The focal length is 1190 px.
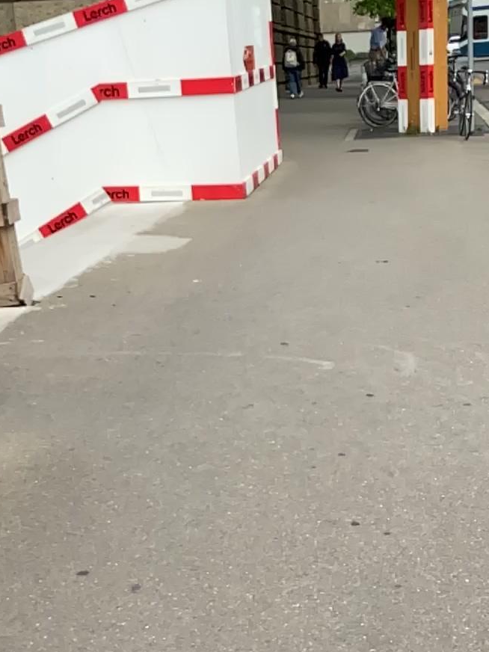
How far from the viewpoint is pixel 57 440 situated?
444 centimetres

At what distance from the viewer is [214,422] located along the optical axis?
452 cm

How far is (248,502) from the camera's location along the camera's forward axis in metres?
3.74

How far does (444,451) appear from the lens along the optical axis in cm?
408

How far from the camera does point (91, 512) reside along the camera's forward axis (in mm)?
3720
